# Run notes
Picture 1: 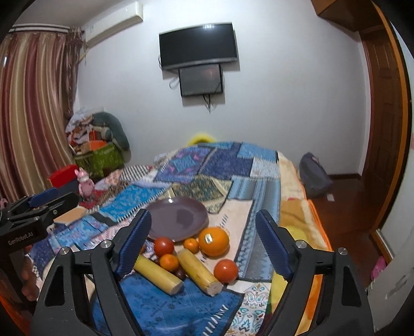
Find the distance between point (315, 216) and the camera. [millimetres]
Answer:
315 millimeters.
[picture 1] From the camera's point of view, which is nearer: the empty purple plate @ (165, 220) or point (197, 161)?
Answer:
The closer one is the empty purple plate @ (165, 220).
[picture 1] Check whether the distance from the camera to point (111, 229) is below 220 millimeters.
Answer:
no
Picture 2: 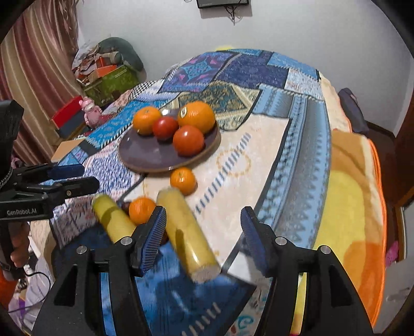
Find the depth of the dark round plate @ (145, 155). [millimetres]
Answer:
It's 277 millimeters away.
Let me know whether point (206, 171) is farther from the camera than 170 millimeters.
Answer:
yes
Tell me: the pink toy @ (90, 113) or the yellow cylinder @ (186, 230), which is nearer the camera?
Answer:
The closer one is the yellow cylinder.
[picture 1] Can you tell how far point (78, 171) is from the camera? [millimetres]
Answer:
It's 900 millimeters away.
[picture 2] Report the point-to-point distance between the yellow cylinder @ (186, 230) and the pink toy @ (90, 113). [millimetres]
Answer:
Around 1046 millimeters.
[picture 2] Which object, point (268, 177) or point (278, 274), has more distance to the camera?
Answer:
My answer is point (268, 177).
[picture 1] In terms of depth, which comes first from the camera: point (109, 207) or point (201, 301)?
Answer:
Point (201, 301) is nearer.
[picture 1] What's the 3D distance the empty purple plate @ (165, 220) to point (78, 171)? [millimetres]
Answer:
roughly 922 millimeters
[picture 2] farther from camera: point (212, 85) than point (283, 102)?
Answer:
yes
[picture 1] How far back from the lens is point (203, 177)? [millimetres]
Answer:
Estimated at 625 millimeters.
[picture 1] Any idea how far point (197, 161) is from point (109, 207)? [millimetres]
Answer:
That's roughly 431 millimeters.
